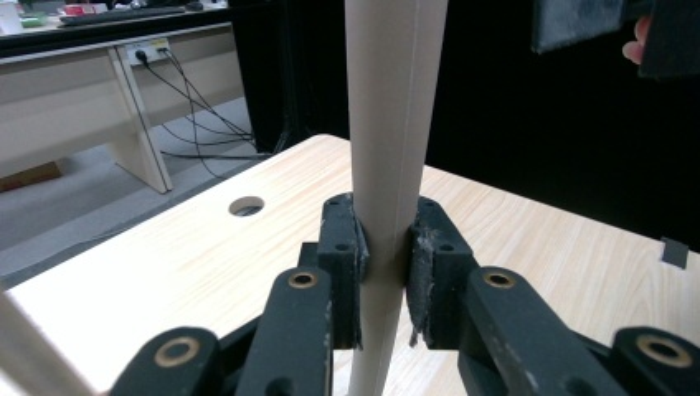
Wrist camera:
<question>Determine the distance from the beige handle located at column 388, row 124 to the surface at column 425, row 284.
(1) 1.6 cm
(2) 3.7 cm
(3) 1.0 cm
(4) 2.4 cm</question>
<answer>2</answer>
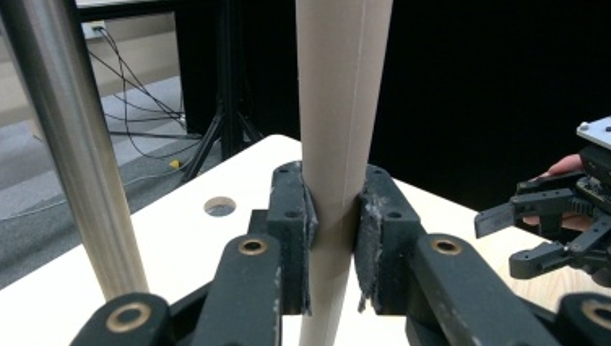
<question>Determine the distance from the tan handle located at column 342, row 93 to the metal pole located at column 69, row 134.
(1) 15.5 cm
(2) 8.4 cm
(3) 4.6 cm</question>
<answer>2</answer>
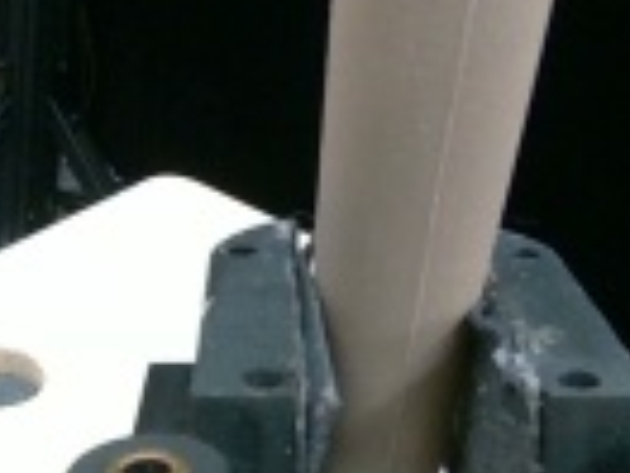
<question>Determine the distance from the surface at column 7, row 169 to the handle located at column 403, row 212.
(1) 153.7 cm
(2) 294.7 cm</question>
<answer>1</answer>
